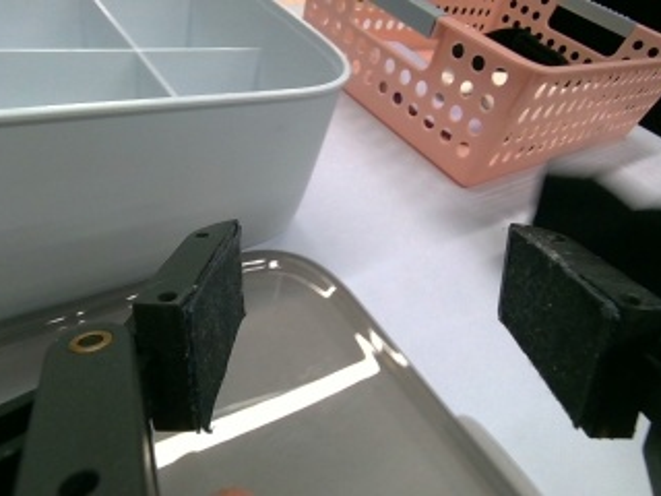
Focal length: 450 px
**Question:** Which one's further back, the point at 467,387 or the point at 42,215?
**Answer:** The point at 467,387, I'd say.

**Question:** Any idea how far the point at 428,230 is from the point at 42,215? Roughly is fine.
**Answer:** 18 cm

**Question:** Give me the range from the camera to the point at 186,25. Roughly is fine.
**Answer:** About 26 cm from the camera.

**Question:** Work out how far the point at 11,317 is from the camera's viewpoint. Roughly is fine.
**Answer:** Depth: 14 cm.

**Question:** Need depth of the point at 333,437 from the camera. Roughly is fine.
**Answer:** Roughly 15 cm from the viewpoint.

**Question:** Which of these is closer to the viewer: the point at 428,230 or the point at 83,447?
**Answer:** The point at 83,447, it seems.

